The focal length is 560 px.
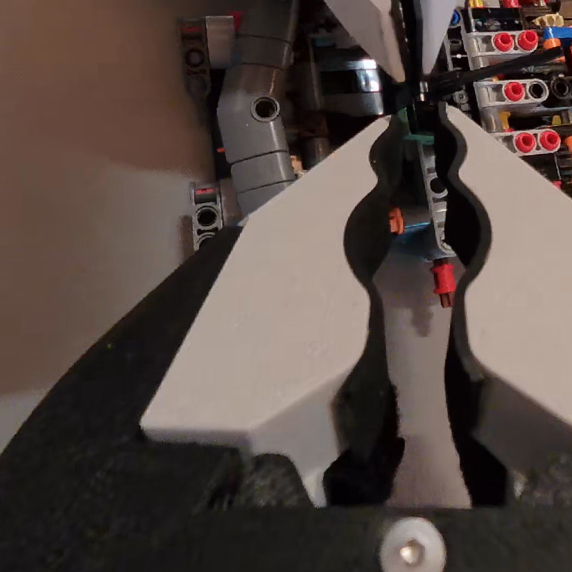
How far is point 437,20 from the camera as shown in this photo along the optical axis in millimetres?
120

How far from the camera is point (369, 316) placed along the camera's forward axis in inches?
3.13

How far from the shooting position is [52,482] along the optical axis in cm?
7.1

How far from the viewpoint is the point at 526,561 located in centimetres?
5.1

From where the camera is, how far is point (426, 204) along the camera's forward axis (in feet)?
0.490

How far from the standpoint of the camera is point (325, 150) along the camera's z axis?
0.157 meters

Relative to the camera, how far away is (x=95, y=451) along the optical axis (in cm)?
7.3

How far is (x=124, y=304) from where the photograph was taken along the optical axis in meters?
0.176
